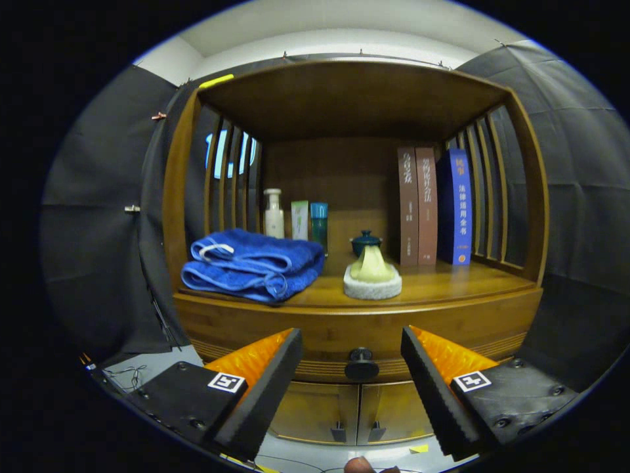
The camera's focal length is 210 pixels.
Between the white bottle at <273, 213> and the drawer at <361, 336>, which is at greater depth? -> the white bottle
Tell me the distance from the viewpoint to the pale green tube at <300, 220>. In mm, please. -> ~479 millimeters
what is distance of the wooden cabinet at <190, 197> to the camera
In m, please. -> ~0.940 meters
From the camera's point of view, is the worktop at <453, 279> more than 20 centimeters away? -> yep
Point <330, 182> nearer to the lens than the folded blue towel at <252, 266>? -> nope
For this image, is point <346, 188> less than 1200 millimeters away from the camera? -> yep
